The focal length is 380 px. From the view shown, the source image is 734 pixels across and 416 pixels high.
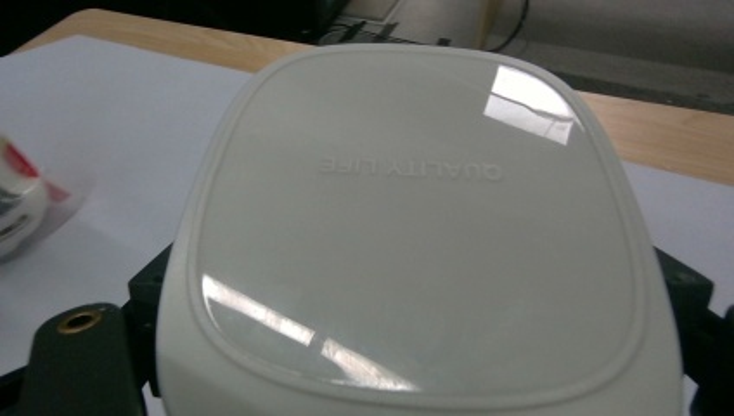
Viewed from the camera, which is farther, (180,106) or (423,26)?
(423,26)

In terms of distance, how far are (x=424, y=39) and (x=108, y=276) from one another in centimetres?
149.9

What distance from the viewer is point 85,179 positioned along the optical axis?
0.956 feet

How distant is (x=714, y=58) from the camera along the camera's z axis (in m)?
1.229

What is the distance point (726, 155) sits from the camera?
0.277 m

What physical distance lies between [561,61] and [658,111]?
123.3cm

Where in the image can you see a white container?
(407, 234)

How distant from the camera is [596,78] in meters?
1.287

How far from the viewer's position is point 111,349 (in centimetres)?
6.0

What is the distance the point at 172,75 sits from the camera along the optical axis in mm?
364

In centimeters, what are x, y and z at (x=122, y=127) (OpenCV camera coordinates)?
(-21.2, -7.0, 32.5)

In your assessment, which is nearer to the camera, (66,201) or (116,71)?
(66,201)

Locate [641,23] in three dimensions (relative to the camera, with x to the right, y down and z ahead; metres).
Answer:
(0.922, -0.617, 1.252)

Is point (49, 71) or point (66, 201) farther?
point (49, 71)

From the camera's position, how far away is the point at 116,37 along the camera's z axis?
460mm

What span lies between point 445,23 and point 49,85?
1.459 m

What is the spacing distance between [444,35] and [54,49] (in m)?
1.348

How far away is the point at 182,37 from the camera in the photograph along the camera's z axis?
0.445 metres
